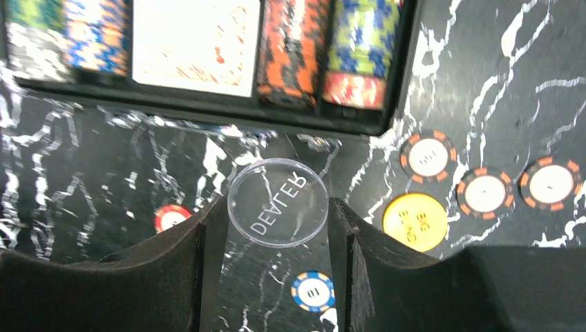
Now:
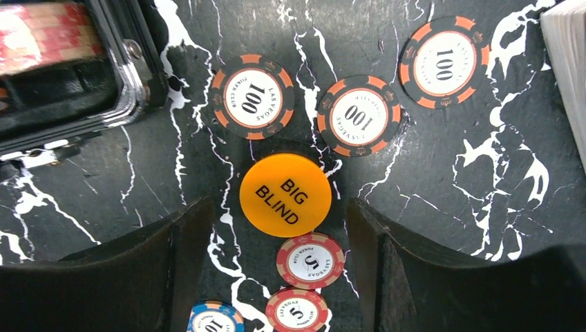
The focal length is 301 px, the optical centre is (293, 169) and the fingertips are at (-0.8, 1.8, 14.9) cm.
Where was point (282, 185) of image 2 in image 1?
[417, 215]
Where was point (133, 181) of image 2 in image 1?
[323, 174]
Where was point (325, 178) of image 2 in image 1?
[446, 221]
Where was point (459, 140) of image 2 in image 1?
[540, 232]
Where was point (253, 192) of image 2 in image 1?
[397, 211]
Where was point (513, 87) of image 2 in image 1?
out of view
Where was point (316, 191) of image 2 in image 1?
[436, 227]
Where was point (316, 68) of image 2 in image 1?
[473, 155]
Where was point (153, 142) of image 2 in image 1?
[351, 157]
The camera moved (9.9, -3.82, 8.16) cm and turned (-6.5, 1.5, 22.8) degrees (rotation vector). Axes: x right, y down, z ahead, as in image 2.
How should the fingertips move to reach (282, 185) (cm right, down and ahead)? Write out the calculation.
In image 1: (417, 215)
Lens distortion: small
With the camera's turn undone = (417, 215) rotated by (6.5, -1.5, -22.8) degrees = (409, 132)
Disparity in x = 409 - 282 = 127 px
Pixels from centre = 409 - 293 = 116 px
Depth = (focal length · move right - pixels from centre · move ahead) / disparity = (301 · 9.9 - 116 · 8.16) / 127 = (2979.9 - 946.56) / 127 = 2033.34 / 127 = 16.0 cm
Right of the camera = (x - centre x) · depth / focal length = (282 - 293) · 16.0 / 301 = -0.6 cm
Down from the camera = (y - centre y) · depth / focal length = (185 - 169) · 16.0 / 301 = 0.9 cm
Offset = (right, down, depth) - fingertips = (-0.6, 0.9, 16.0) - (-0.8, 1.8, 14.9) = (0.2, -0.9, 1.1) cm
Is that point where the fingertips would close? maybe
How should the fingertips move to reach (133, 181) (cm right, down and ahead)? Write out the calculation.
In image 1: (323, 174)
Lens distortion: small
With the camera's turn undone = (323, 174) rotated by (6.5, -1.5, -22.8) degrees = (308, 130)
Disparity in x = 308 - 133 = 175 px
Pixels from centre = 308 - 293 = 15 px
Depth = (focal length · move right - pixels from centre · move ahead) / disparity = (301 · 9.9 - 15 · 8.16) / 175 = (2979.9 - 122.4) / 175 = 2857.5 / 175 = 16.3 cm
Right of the camera = (x - centre x) · depth / focal length = (133 - 293) · 16.3 / 301 = -8.7 cm
Down from the camera = (y - centre y) · depth / focal length = (181 - 169) · 16.3 / 301 = 0.6 cm
Offset = (right, down, depth) - fingertips = (-8.7, 0.6, 16.3) - (-0.8, 1.8, 14.9) = (-7.9, -1.2, 1.4) cm
Is that point where the fingertips would close? no
